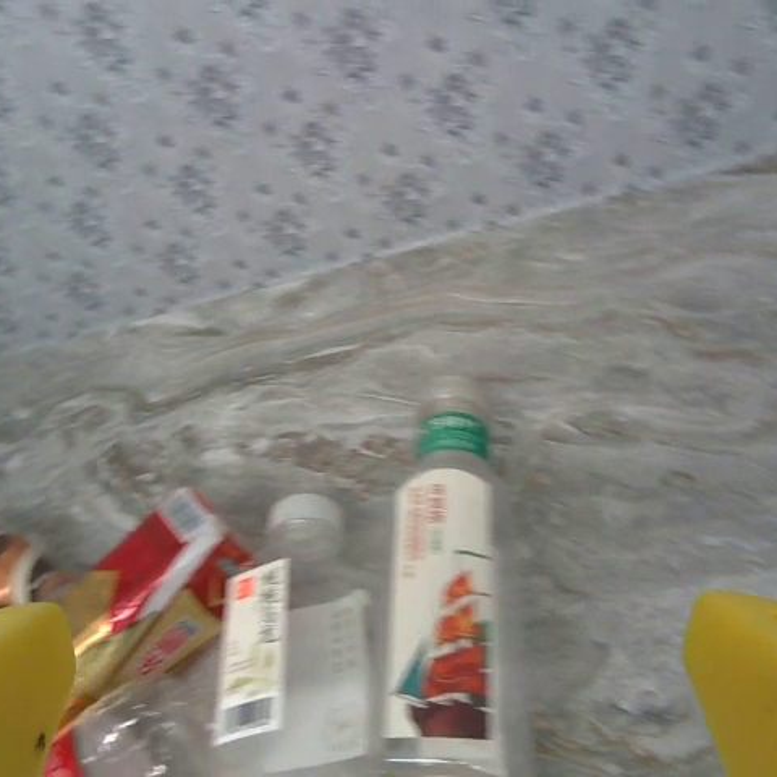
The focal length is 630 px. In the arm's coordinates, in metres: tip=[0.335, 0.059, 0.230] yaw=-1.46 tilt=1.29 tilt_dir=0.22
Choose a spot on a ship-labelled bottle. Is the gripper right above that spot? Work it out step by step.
Ship-labelled bottle: pixel (442, 711)
Going straight down, the gripper lands: below the picture
Gap right in the picture ≈ -0.028 m
Gap up in the picture ≈ 0.042 m
Picture right, in the arm's axes = (cos(yaw), sin(yaw)) = (cos(-1.46), sin(-1.46)) = (0.111, -0.994)
Picture up, in the arm's axes = (-sin(yaw), cos(yaw)) = (0.994, 0.111)
Move = gap right * picture right + gap up * picture up = -0.028 * (0.111, -0.994) + 0.042 * (0.994, 0.111) = (0.039, 0.032) m
New position = tip + move = (0.335, 0.059) + (0.039, 0.032) = (0.374, 0.091) m
Length of the move = sqrt(0.039^2 + 0.032^2) = 0.050 m
Lined up (within 0.02 m)? 0.050 >= 0.02, so no
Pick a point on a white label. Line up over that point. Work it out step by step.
White label: pixel (248, 711)
Going straight down, the gripper lands: below the picture
Gap right in the picture ≈ -0.116 m
Gap up in the picture ≈ 0.059 m
Picture right, in the arm's axes = (cos(yaw), sin(yaw)) = (cos(-1.46), sin(-1.46)) = (0.111, -0.994)
Picture up, in the arm's axes = (-sin(yaw), cos(yaw)) = (0.994, 0.111)
Move = gap right * picture right + gap up * picture up = -0.116 * (0.111, -0.994) + 0.059 * (0.994, 0.111) = (0.046, 0.122) m
New position = tip + move = (0.335, 0.059) + (0.046, 0.122) = (0.381, 0.181) m
Length of the move = sqrt(0.046^2 + 0.122^2) = 0.130 m
Lined up to begin with (within 0.02 m)? 0.130 >= 0.02, so no
